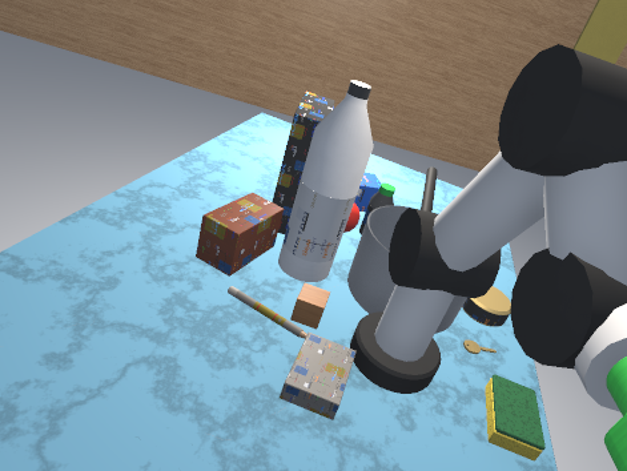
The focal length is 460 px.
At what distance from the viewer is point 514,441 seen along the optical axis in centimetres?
53.9

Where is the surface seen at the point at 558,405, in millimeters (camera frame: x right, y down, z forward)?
(874, 605, 1568)

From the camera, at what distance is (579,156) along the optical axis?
0.304m

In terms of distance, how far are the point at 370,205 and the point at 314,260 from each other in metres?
0.220

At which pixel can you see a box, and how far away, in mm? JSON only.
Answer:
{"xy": [238, 233], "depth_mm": 660}

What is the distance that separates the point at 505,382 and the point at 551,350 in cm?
30.6

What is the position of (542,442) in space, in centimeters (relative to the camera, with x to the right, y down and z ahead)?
(27.8, 25.1, 53.7)

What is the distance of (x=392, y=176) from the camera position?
1223 mm

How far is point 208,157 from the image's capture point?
1.017 metres

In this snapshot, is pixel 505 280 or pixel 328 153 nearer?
pixel 328 153

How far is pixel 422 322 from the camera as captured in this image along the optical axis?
1.812 ft

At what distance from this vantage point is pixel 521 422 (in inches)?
21.88

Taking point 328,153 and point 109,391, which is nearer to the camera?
point 109,391

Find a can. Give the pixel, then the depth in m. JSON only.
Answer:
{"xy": [489, 308], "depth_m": 0.741}

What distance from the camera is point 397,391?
0.580 meters

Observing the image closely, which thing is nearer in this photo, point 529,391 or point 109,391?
point 109,391

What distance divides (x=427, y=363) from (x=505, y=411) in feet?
0.364

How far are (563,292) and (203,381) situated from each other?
39.1 cm

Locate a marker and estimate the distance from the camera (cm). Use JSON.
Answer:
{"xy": [266, 312], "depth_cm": 63.8}

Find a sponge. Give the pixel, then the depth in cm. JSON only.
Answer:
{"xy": [513, 418], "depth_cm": 55.8}

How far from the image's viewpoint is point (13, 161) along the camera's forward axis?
6.508ft
